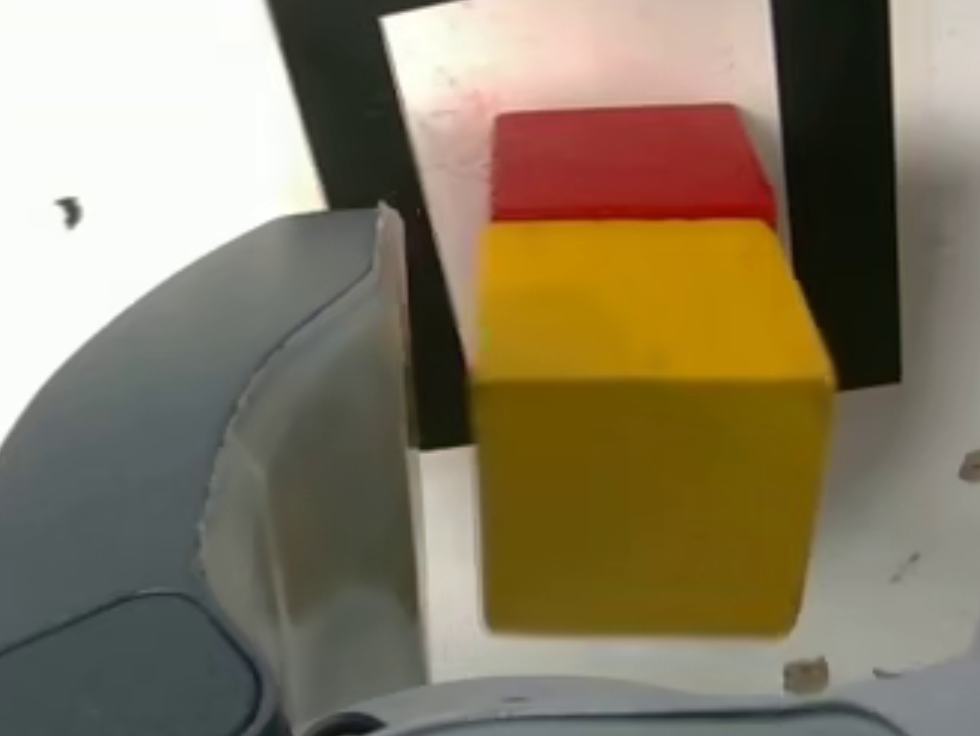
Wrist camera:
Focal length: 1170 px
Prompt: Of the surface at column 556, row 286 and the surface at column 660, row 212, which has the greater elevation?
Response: the surface at column 556, row 286

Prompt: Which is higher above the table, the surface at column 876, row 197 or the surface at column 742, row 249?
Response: the surface at column 742, row 249

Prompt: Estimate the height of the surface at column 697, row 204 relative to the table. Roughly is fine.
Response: 0.04 metres

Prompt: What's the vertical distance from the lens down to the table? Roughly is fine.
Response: 0.19 metres

